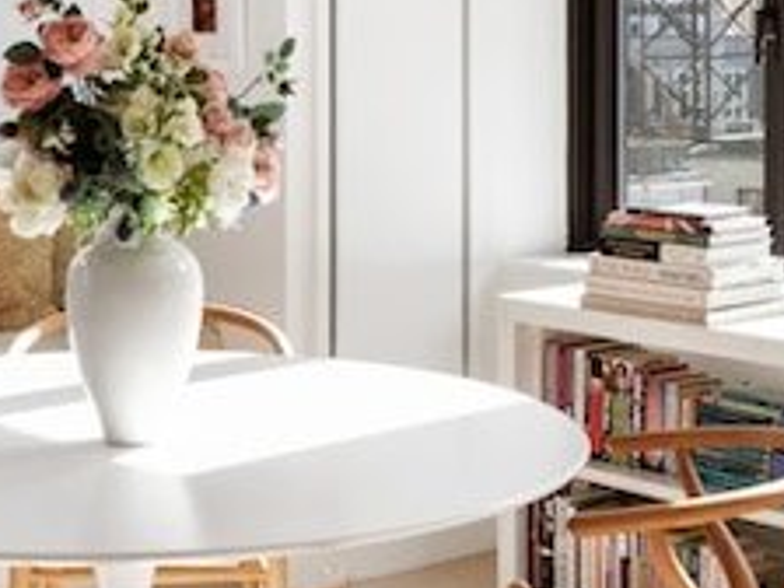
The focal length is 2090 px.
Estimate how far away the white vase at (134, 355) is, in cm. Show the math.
Edges: (134, 239), (134, 449)
Real size ≈ 27.9 cm
Size in pixels = 449 - 239 = 210 px
Depth = focal length × real size / size in pixels = 2090 × 27.9 / 210 = 277.7 cm
